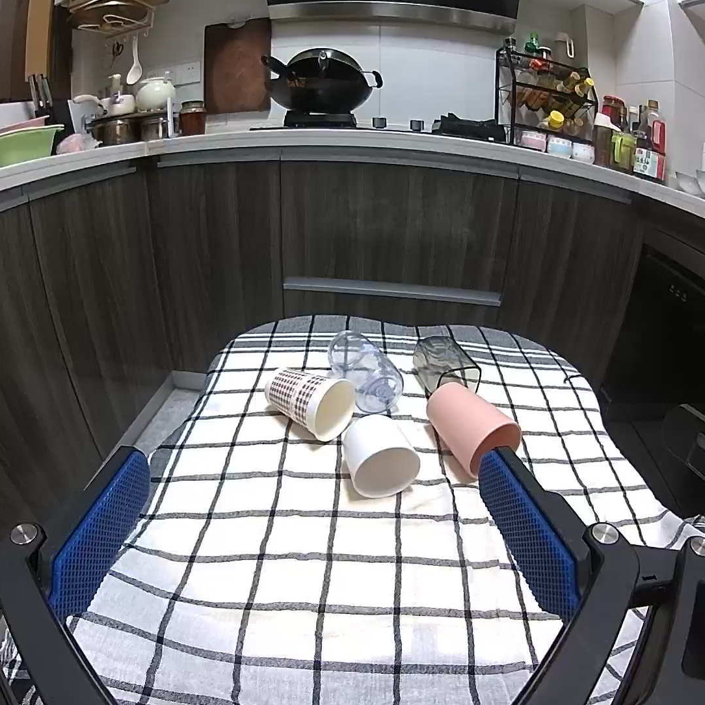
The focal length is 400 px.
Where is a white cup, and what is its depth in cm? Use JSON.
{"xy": [379, 464], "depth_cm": 35.7}
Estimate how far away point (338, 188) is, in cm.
92.9
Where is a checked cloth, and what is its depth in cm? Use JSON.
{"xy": [293, 545], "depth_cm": 32.3}
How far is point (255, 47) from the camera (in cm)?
121.7
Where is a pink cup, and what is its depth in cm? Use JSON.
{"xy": [472, 428], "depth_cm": 38.0}
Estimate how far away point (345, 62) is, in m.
0.914
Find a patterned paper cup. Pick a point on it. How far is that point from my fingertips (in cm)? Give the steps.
Where the fingertips would meet: pixel (314, 441), depth ≈ 13.1 cm
Patterned paper cup: pixel (311, 402), depth ≈ 42.6 cm
Forward = object depth - fingertip depth = 42.6 - 13.1 = 29.5 cm
Right of the fingertips ≈ -0.4 cm
Down from the fingertips ≈ 3.6 cm
Straight-line distance = √(forward² + right² + down²) = √(29.5² + (-0.4)² + 3.6²) = 29.7 cm
